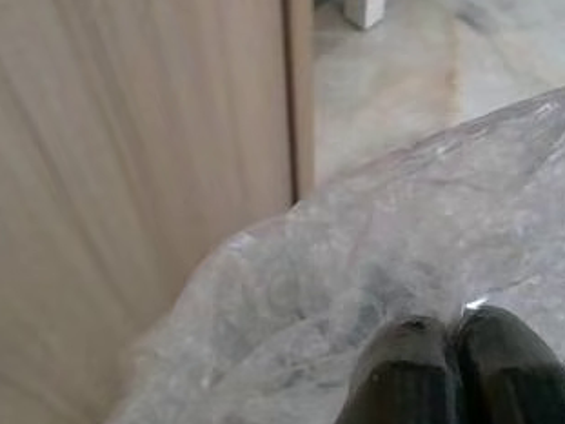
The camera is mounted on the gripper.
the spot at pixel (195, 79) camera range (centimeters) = 36.2
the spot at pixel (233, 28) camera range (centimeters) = 36.0
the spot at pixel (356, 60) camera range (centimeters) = 100.4
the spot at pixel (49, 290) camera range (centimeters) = 37.5
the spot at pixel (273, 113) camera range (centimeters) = 43.5
